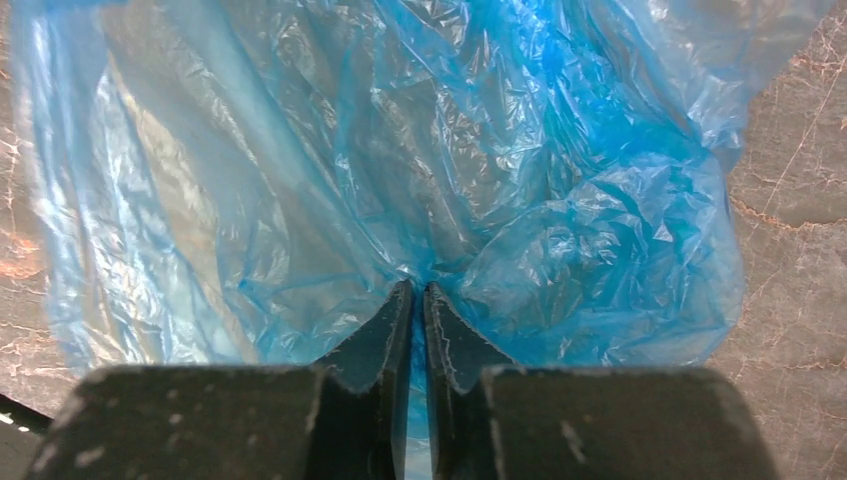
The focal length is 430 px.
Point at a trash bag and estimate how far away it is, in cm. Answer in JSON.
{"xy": [301, 152], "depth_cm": 16.5}
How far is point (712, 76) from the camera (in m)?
0.17
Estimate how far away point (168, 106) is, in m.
0.16
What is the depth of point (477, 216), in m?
0.17
